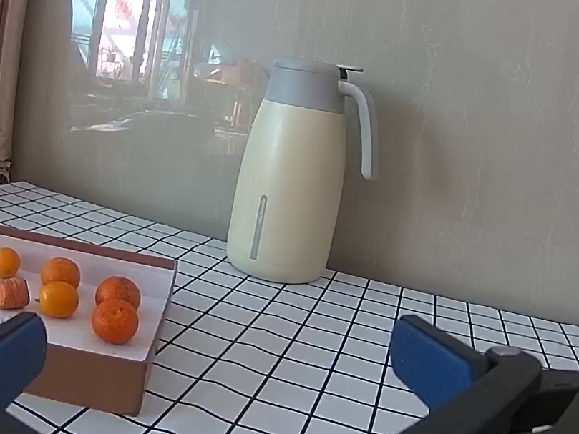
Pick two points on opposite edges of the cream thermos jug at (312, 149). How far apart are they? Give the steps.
Physical span ≈ 27.3 cm
Endpoints: (280, 281), (334, 65)
Apparent span = √((334 - 280)² + (281 - 65)²) = 223 px
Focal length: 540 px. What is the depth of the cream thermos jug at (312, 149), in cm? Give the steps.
Distance from the camera = focal length · physical span / apparent span = 540 · 27.3 / 223 = 66.1 cm
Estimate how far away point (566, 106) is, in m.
0.616
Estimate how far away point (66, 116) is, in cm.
93.1
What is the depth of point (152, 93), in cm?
85.9
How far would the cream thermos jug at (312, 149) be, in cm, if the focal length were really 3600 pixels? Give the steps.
Distance from the camera = focal length · physical span / apparent span = 3600 · 27.3 / 223 = 440.7 cm
